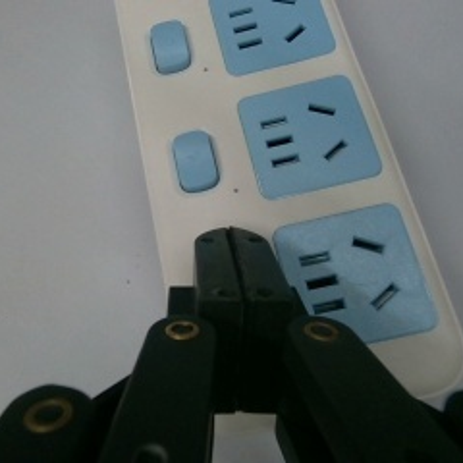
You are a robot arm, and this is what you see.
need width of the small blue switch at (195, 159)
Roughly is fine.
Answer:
About 11 mm
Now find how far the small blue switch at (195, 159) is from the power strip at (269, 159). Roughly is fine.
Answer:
About 21 mm
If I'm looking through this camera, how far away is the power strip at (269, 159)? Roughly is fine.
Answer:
About 119 mm
